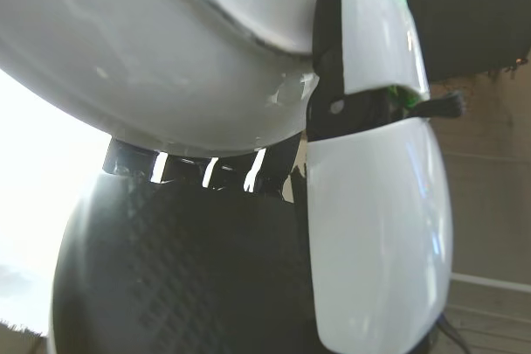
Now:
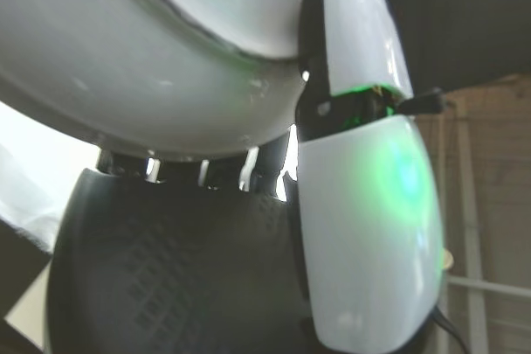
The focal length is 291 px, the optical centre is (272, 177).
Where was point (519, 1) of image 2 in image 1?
[466, 2]
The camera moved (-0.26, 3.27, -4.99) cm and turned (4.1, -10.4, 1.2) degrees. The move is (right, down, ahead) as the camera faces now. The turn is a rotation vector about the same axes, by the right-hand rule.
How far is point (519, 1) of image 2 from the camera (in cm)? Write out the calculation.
Match in image 1: (466, 2)
Lens distortion: too large to triangulate
Depth ≈ 86.3 cm
